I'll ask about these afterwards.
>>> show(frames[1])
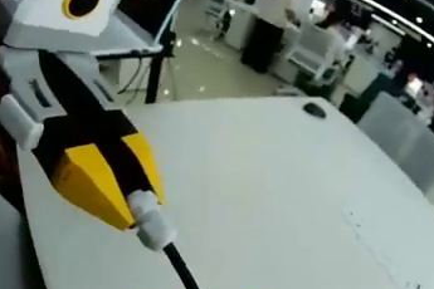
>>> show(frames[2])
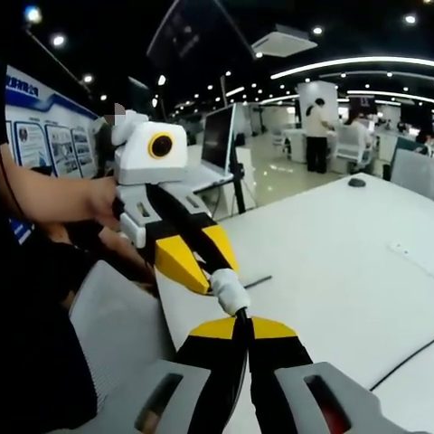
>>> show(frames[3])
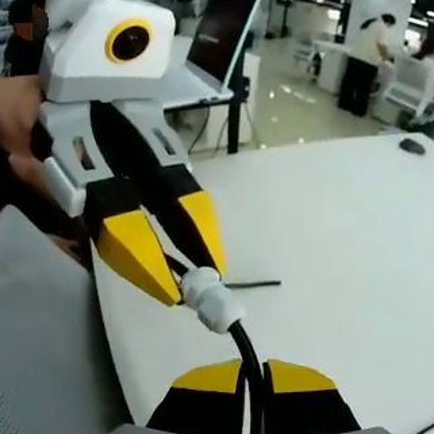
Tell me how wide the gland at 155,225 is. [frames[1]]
About 17mm
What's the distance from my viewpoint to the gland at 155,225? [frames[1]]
About 132mm
